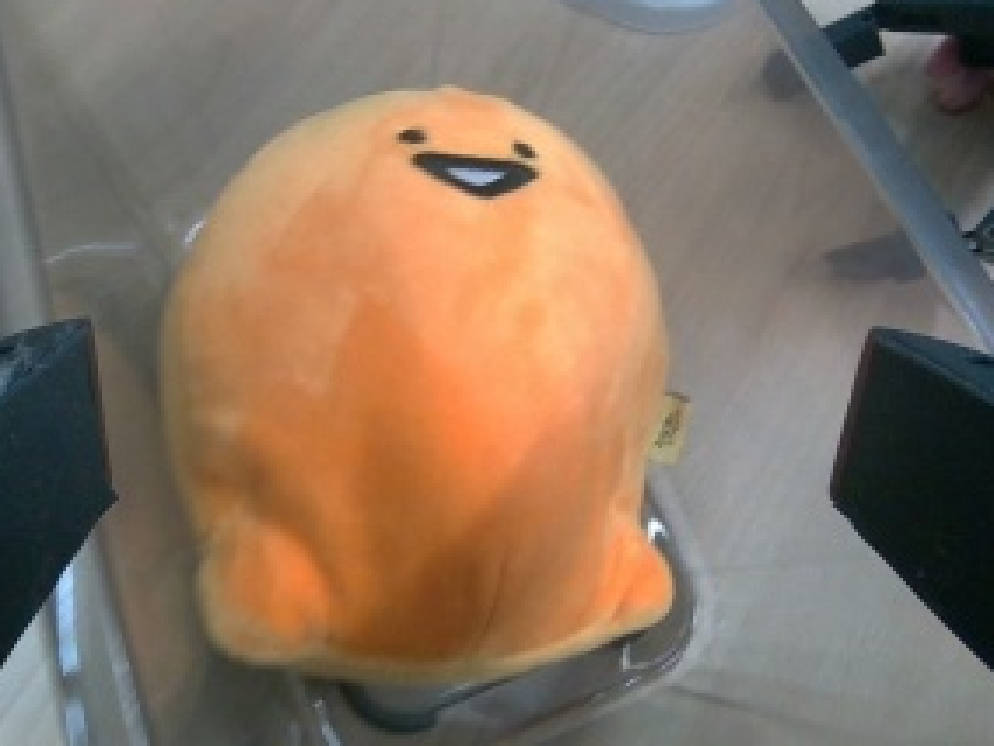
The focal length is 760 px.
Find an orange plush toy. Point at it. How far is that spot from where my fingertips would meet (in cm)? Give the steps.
Where the fingertips would meet: pixel (463, 377), depth ~ 11.4 cm
Orange plush toy: pixel (428, 380), depth ~ 14.4 cm
Ahead = object depth - fingertip depth = 14.4 - 11.4 = 3.0 cm
Right of the fingertips ~ -0.4 cm
Down from the fingertips ~ 0.3 cm
Straight-line distance = sqrt(ahead**2 + right**2 + down**2) = sqrt(3.0**2 + (-0.4)**2 + 0.3**2) = 3.0 cm
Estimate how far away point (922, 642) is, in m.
0.235
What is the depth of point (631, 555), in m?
0.174
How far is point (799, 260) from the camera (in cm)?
28.1
